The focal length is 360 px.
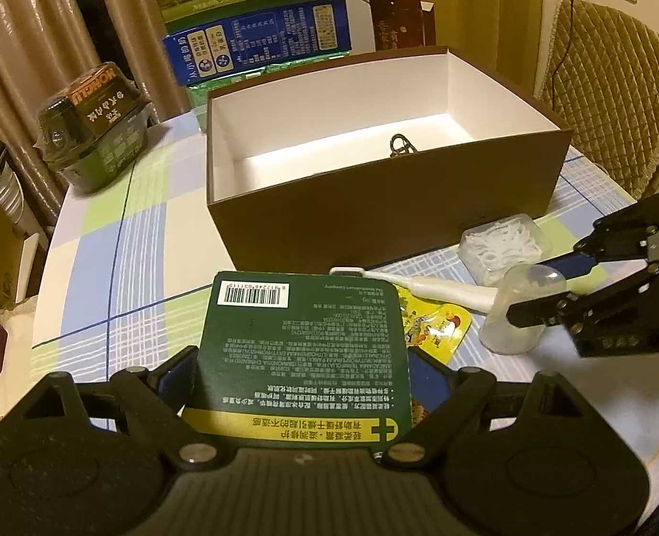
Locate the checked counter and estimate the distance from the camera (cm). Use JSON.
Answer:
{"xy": [129, 266], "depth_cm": 38.2}

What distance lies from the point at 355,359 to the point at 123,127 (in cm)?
55.3

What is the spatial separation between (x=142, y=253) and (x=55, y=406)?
36.5 cm

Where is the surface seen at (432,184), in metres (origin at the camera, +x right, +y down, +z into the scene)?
(0.086, -0.068, 0.279)

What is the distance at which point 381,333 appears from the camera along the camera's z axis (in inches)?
5.99

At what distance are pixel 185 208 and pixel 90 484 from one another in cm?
43.6

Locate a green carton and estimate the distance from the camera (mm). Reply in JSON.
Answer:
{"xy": [305, 343], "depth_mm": 147}

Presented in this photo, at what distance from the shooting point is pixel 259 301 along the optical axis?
157mm

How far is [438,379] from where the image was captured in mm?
116

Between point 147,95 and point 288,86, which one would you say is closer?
point 288,86

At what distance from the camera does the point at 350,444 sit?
12.1 centimetres

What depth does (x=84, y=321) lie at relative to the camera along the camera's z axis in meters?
0.34

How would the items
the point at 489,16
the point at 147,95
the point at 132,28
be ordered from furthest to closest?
1. the point at 147,95
2. the point at 132,28
3. the point at 489,16

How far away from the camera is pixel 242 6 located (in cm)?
40.1

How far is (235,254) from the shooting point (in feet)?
0.93

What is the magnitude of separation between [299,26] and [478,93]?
0.28 meters

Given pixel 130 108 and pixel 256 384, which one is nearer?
pixel 256 384

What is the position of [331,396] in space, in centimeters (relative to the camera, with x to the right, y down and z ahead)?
(0.1, 5.0, 13.3)

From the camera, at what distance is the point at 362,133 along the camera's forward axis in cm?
49.3
